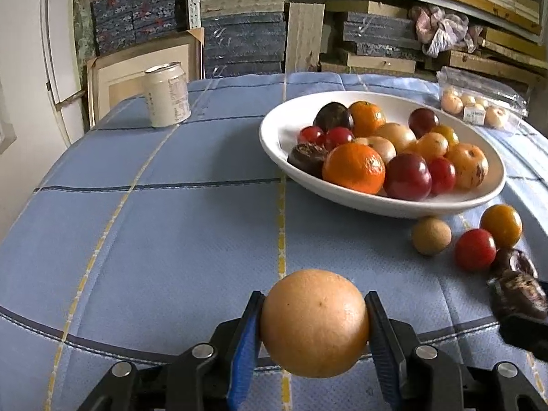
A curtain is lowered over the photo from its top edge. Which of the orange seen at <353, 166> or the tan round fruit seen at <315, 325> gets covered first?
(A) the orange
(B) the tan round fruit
A
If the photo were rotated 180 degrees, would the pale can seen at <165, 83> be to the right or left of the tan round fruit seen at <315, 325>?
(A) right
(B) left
A
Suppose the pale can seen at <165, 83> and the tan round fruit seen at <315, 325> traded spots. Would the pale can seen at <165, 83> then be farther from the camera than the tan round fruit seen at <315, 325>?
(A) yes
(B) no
B
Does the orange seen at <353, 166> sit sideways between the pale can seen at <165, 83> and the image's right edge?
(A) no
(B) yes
B
